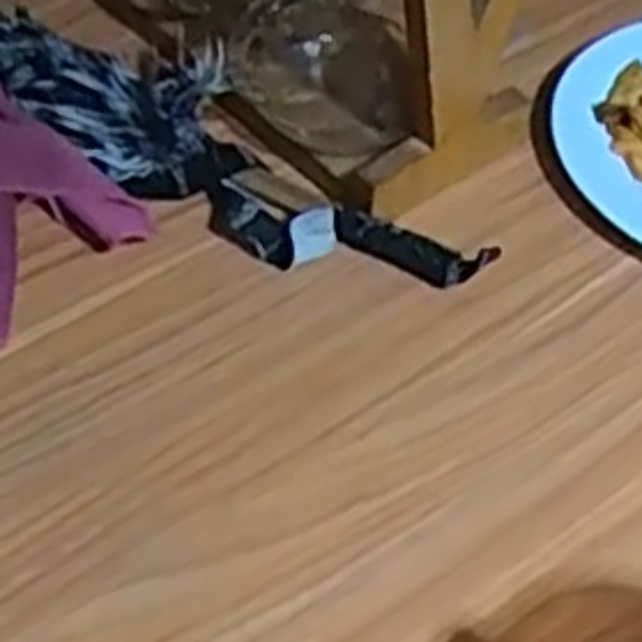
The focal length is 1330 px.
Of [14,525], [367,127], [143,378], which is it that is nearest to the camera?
[14,525]

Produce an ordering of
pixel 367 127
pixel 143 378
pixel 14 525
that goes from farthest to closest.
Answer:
pixel 367 127
pixel 143 378
pixel 14 525

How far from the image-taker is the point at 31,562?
619mm

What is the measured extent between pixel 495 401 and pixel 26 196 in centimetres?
29.1

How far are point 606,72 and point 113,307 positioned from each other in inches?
14.19

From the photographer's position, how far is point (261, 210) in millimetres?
765

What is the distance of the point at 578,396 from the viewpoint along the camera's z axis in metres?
0.706

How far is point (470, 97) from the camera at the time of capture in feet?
2.506

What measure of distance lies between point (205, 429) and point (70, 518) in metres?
0.085

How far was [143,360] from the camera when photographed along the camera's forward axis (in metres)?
0.707

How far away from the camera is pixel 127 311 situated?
0.727 m

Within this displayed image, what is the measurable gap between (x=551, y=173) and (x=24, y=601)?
16.01 inches

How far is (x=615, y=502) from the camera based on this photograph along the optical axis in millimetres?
663

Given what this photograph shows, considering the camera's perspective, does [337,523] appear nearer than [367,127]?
Yes

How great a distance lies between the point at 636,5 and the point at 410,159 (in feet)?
0.886

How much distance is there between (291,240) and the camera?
753mm

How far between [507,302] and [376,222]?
88mm

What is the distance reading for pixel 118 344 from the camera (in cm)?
71.1

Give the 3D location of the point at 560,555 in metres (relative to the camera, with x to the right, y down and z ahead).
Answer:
(0.115, 0.113, 0.640)

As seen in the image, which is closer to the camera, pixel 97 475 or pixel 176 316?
pixel 97 475

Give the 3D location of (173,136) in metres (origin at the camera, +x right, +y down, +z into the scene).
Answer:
(-0.088, -0.110, 0.788)

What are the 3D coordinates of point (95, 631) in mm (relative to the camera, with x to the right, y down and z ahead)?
(-101, 140, 599)

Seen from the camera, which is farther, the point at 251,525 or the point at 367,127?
the point at 367,127
